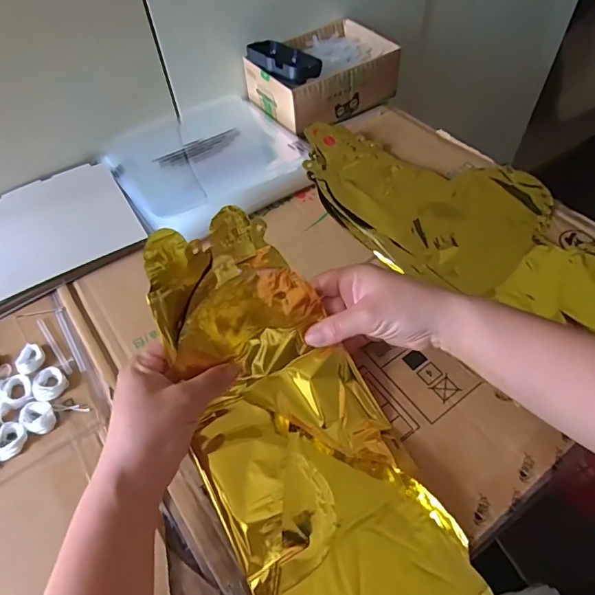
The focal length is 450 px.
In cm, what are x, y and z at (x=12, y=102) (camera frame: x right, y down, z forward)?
(-39.3, -26.8, 61.5)

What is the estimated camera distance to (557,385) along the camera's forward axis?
0.305 m

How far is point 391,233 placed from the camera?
49.6 centimetres

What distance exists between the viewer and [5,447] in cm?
37.7

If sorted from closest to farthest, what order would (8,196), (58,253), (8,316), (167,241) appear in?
(167,241) → (8,316) → (58,253) → (8,196)

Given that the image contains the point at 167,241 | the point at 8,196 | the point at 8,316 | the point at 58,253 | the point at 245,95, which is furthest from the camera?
the point at 245,95

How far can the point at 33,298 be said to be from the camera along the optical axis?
477mm

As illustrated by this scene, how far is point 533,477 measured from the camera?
353mm

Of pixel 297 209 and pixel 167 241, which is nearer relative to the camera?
pixel 167 241

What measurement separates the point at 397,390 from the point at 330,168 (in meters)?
0.283

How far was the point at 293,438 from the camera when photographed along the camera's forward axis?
1.189 feet

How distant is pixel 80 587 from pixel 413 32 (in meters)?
0.878

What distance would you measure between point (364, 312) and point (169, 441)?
0.170 metres

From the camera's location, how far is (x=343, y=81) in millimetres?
597

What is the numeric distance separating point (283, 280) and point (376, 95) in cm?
41.0

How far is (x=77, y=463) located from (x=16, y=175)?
1.367 feet

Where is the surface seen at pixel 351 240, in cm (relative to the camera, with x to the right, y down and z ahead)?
(6.0, -6.4, 49.7)

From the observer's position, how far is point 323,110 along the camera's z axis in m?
0.609

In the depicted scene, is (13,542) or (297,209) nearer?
(13,542)

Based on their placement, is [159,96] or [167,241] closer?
[167,241]

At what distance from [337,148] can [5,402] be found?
446mm

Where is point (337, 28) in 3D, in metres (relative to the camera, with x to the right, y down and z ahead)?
(0.060, -0.410, 0.681)

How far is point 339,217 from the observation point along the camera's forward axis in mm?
516
